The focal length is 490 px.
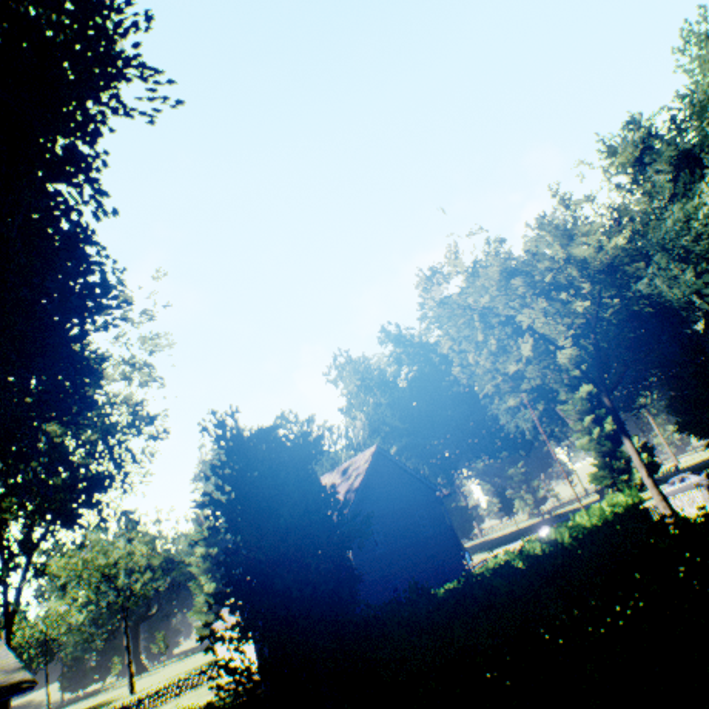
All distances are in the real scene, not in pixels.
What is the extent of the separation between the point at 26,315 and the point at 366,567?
2605 centimetres

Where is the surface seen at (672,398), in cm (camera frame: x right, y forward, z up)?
(4520, 7197, -593)

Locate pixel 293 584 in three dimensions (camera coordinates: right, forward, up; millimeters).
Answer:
(-1398, 11834, -5150)

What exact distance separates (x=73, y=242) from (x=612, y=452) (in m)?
56.2

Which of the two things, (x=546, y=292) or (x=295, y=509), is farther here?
(x=546, y=292)

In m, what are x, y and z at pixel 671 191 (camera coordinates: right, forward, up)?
(36.26, 55.27, 18.75)

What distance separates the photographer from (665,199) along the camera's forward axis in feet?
186

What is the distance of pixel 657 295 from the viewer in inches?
2257

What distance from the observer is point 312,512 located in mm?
12546

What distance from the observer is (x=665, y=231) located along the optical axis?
45.3 metres

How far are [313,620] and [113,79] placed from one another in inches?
455

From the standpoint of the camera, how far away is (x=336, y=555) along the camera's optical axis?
12536 millimetres

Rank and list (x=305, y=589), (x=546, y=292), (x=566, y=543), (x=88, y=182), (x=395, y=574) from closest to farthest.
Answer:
(x=88, y=182) → (x=305, y=589) → (x=566, y=543) → (x=546, y=292) → (x=395, y=574)

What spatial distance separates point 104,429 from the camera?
3021cm

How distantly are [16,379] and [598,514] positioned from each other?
29981 mm

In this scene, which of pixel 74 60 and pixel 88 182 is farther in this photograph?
pixel 88 182

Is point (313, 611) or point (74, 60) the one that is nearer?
point (74, 60)

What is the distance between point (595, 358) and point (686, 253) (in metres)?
21.5

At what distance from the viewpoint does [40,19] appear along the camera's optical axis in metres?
11.2

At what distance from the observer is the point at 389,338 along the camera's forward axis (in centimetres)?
7834

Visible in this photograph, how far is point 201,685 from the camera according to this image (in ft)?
149

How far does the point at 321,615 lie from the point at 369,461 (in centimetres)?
2579

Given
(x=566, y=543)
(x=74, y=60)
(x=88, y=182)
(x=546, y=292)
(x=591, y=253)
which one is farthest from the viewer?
(x=546, y=292)
